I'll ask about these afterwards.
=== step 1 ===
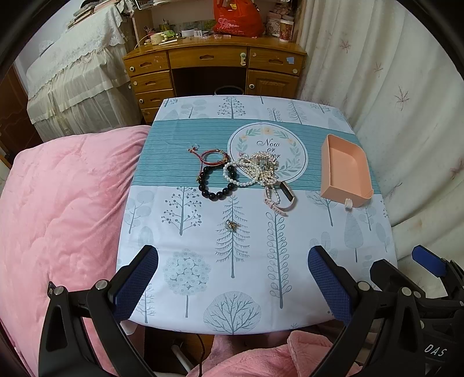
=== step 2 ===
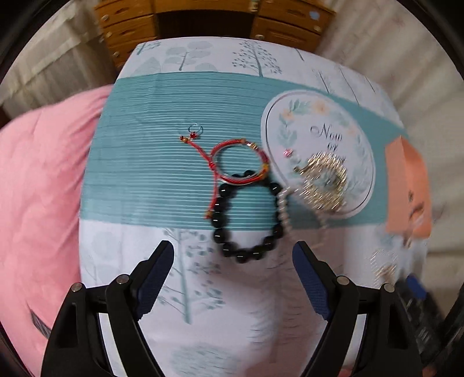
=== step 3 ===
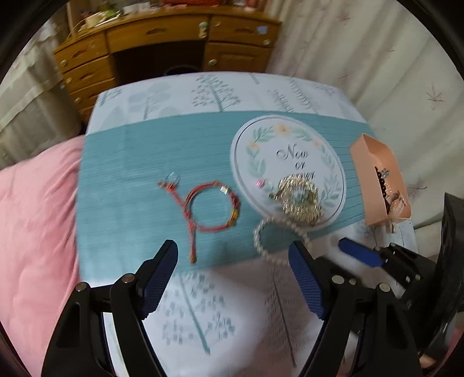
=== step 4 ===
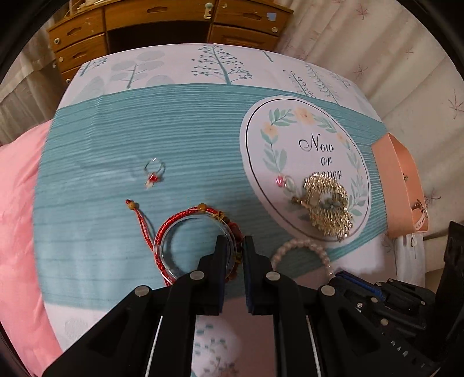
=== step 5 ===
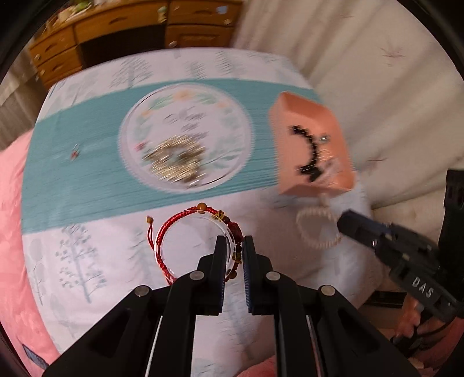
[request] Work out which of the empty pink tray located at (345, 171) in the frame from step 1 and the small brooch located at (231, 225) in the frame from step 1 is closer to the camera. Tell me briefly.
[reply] The small brooch is closer.
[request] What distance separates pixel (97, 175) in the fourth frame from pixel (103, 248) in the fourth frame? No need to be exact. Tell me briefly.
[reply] Somewhere around 6 centimeters.
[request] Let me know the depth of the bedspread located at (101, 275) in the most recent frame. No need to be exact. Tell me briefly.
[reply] Maybe 17 centimeters.
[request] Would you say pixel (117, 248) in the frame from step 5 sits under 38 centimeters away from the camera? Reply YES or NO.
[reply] YES.
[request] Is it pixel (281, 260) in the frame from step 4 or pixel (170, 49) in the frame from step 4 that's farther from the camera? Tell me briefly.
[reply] Pixel (170, 49) in the frame from step 4 is farther.
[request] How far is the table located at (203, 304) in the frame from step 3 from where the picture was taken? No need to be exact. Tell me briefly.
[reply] Estimated at 17 centimeters.
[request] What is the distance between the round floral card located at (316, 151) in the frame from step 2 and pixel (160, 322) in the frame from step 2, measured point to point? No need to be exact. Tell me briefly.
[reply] 28 centimeters
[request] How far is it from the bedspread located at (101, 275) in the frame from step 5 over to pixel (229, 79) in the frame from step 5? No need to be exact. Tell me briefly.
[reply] They're about 40 centimeters apart.
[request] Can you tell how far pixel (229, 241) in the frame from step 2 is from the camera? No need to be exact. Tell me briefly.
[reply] 17 centimeters, roughly.
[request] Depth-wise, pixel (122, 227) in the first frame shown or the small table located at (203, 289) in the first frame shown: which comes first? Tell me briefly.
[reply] Looks like the small table located at (203, 289) in the first frame shown.
